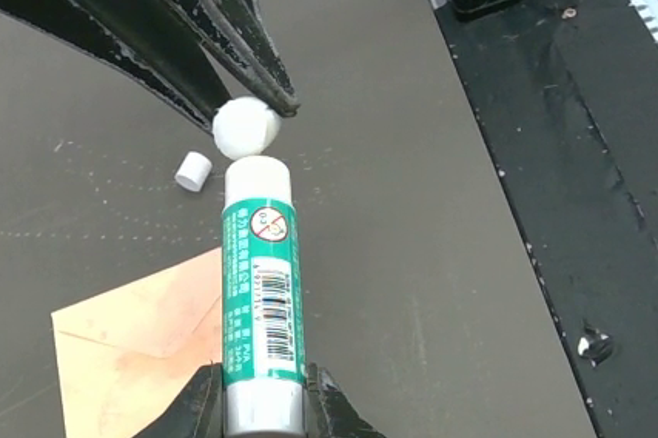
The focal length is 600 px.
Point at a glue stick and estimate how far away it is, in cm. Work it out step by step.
Position in the image: (262, 293)
Edges: (224, 305), (301, 303)
Size in pixels = √((301 − 224)² + (305 − 303)²) = 77 px
True size ≈ 1.8 cm
Depth = focal length × true size ÷ size in pixels = 600 × 1.8 ÷ 77 = 14.0 cm
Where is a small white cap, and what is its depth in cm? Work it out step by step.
Position in the image: (194, 170)
Edges: (185, 188), (202, 154)
Size in pixels = √((202 − 185)² + (188 − 154)²) = 38 px
True size ≈ 2.7 cm
Depth = focal length × true size ÷ size in pixels = 600 × 2.7 ÷ 38 = 42.6 cm
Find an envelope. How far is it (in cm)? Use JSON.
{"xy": [133, 343], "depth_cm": 39.8}
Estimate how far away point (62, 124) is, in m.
0.51
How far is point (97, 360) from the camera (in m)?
0.40
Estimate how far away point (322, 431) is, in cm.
11.0
